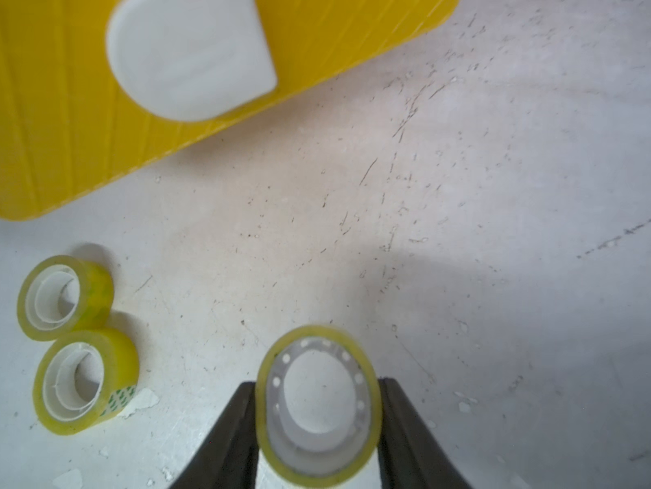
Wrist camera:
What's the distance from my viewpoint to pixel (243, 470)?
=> 7.7 cm.
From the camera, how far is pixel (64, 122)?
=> 7.1 cm.
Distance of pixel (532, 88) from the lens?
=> 17.8 cm.
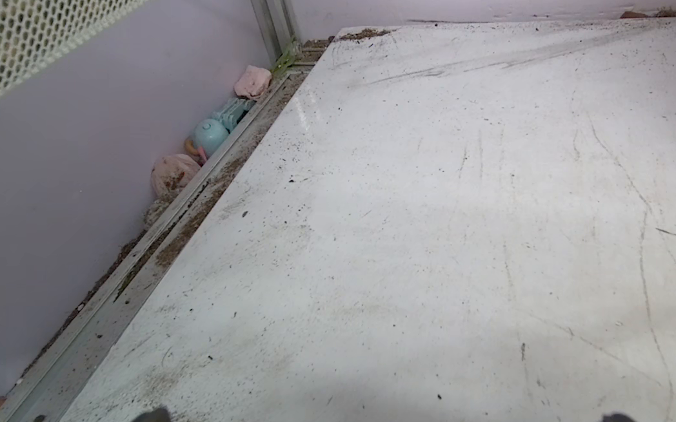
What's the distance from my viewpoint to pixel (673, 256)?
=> 19.4 cm.
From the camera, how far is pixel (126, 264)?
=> 32.1 cm.
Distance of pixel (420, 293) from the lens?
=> 21.8 cm.
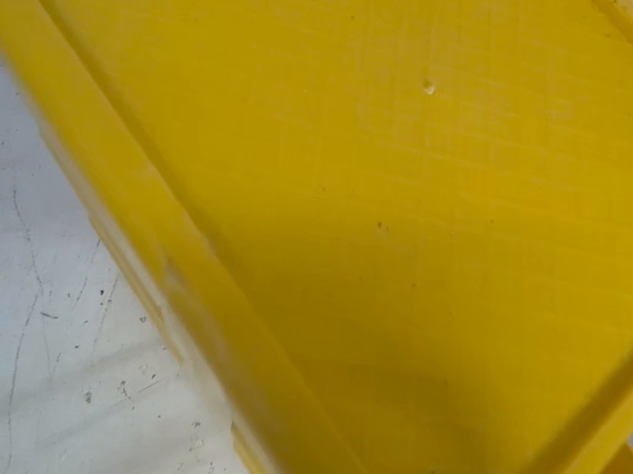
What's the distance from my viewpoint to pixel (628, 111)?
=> 16.2 cm.
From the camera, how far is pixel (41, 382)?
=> 31.4 cm.
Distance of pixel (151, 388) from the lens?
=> 32.0 cm.
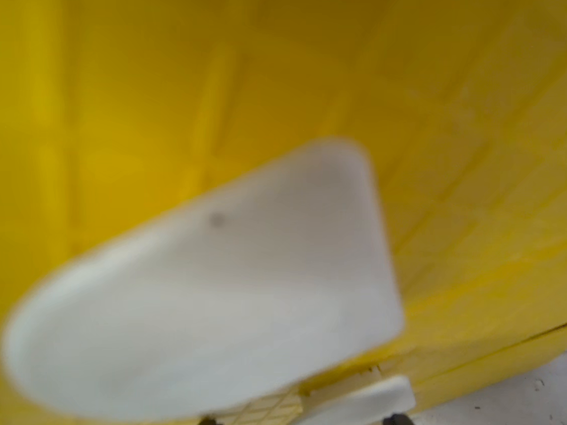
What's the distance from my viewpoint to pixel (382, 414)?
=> 9.5 cm.
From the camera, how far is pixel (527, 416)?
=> 16.2 cm.
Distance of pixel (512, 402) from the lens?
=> 16.7 cm.
